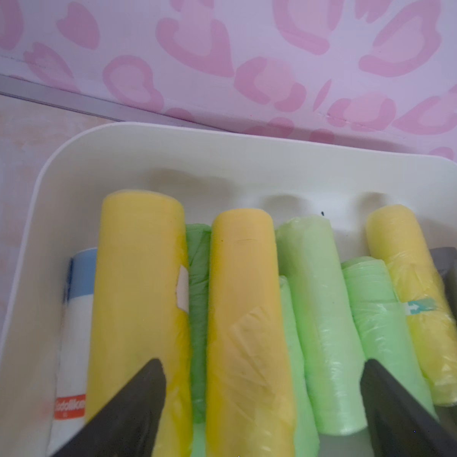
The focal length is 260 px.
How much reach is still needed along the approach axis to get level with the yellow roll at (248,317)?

about 1.6 inches

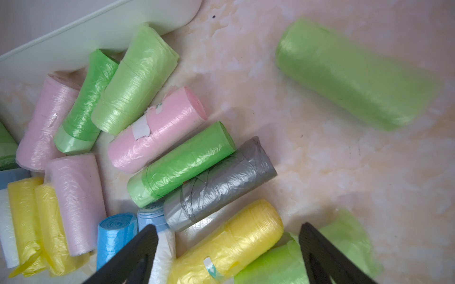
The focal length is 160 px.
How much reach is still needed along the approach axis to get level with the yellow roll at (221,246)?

about 2.0 inches

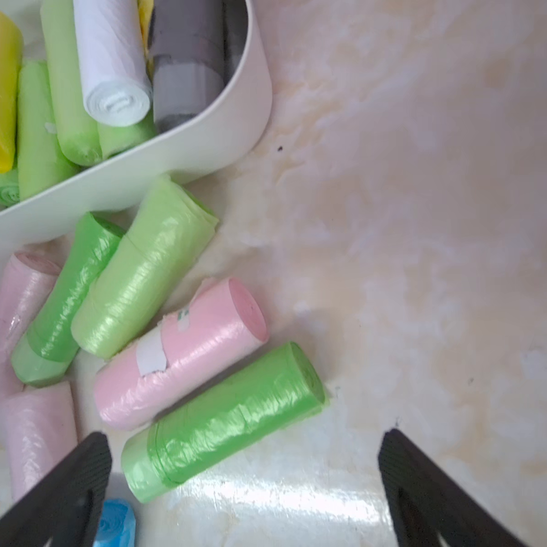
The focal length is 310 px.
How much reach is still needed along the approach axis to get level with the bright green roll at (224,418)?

about 3.0 inches

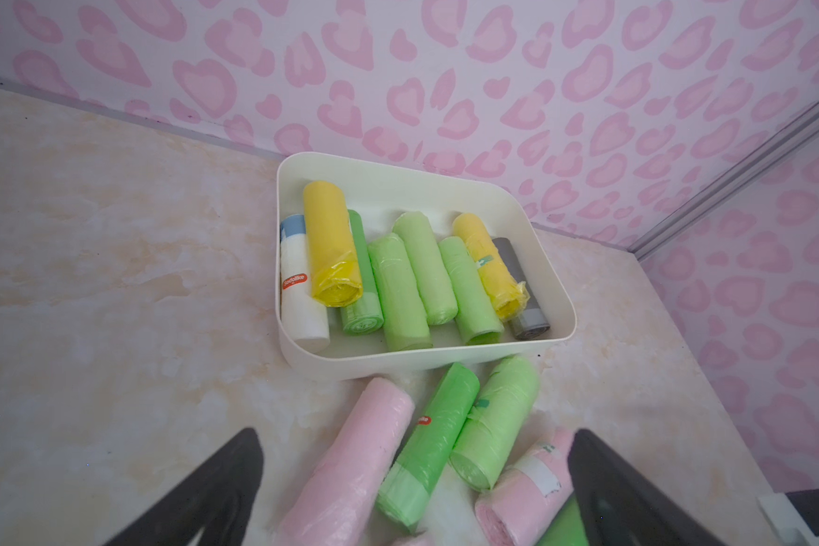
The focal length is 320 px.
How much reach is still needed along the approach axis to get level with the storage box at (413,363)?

about 7.1 inches

